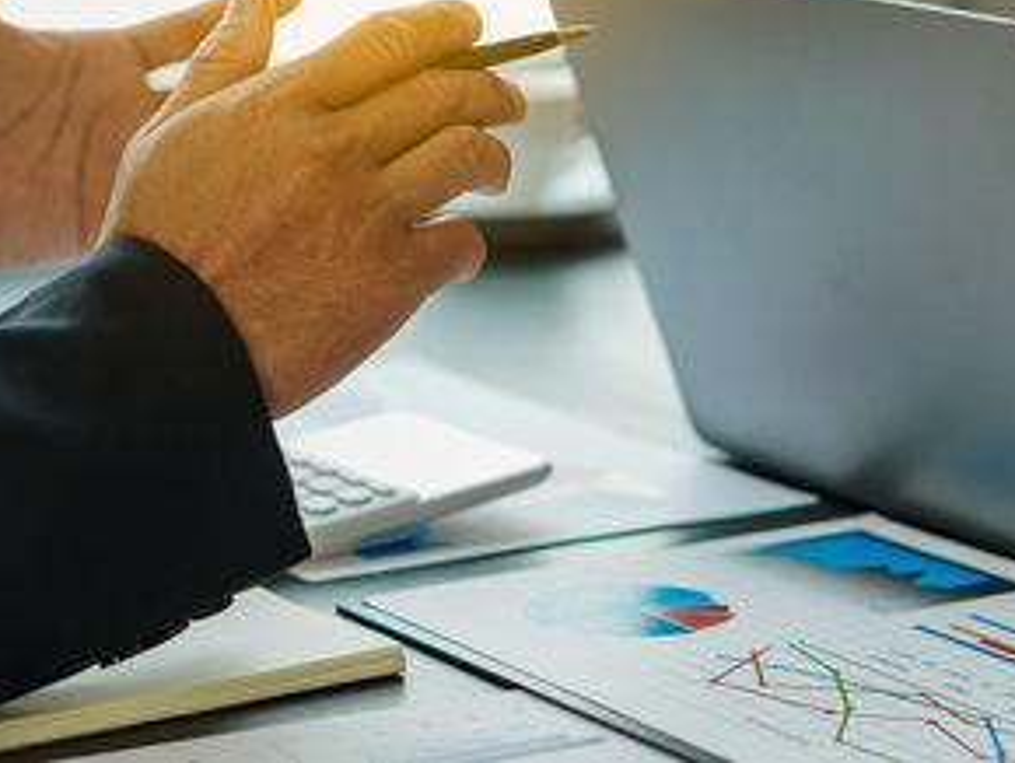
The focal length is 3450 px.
In three-dimensional space, how far apart are the calculator seen at column 397, row 477 and the document with charts seen at column 887, row 656? Say it as you would aloud. Answer: Two hundred twenty-one millimetres.
